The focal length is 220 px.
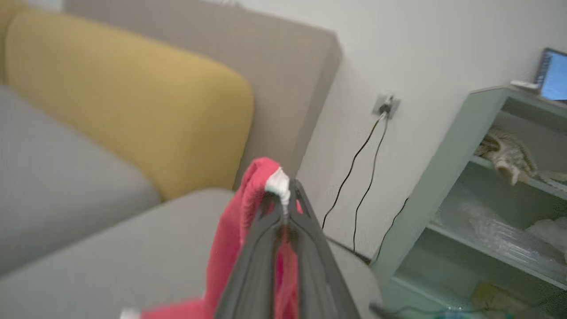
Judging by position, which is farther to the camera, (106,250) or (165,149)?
(165,149)

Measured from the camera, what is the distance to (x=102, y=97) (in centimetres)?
59.4

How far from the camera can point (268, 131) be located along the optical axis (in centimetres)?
78.7

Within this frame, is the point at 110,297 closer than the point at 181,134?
Yes

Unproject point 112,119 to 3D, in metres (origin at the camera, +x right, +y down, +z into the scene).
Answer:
(-0.478, -0.140, 0.590)

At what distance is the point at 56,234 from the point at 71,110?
0.42m

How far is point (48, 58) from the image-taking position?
0.63 metres

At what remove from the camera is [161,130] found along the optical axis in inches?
22.25

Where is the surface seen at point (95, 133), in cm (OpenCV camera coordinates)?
(-55.0, -10.6, 61.1)

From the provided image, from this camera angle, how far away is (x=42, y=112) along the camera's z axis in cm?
66.1

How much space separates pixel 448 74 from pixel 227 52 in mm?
847

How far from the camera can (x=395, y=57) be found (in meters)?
0.86

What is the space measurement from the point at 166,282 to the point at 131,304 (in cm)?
5.5

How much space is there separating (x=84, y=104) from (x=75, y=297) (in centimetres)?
57.0

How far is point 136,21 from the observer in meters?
0.86

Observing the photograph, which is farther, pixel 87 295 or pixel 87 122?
pixel 87 122

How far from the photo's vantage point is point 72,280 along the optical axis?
0.985 ft
